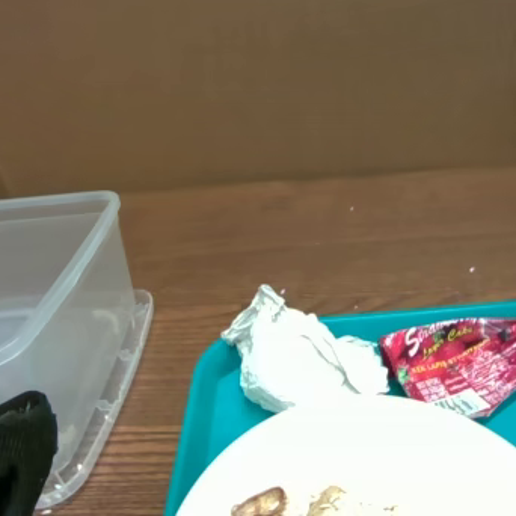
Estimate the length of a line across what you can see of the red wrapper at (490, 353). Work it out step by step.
Real span ≈ 5.1 cm
Edges: (482, 318), (502, 400)
Span in the image = √((502 − 482)² + (400 − 318)²) = 84 px
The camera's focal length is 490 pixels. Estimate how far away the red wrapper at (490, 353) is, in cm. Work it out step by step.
Distance = focal length × real span ÷ span in the image = 490 × 5.1 ÷ 84 = 29.8 cm
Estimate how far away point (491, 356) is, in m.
0.304
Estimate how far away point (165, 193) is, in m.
0.622
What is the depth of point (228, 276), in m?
0.445
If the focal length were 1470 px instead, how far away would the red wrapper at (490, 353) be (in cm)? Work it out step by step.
Distance = focal length × real span ÷ span in the image = 1470 × 5.1 ÷ 84 = 89.2 cm
